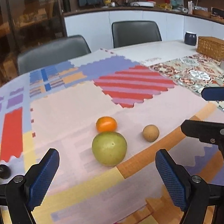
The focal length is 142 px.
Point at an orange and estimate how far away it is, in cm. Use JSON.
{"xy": [105, 123], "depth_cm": 22.9}
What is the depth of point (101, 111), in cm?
29.4
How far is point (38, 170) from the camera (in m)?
0.081
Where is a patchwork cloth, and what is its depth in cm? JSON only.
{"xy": [74, 104], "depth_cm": 32.6}
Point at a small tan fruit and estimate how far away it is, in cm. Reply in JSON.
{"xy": [150, 133], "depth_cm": 21.0}
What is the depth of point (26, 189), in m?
0.064
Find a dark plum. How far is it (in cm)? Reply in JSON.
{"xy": [3, 171], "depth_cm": 17.3}
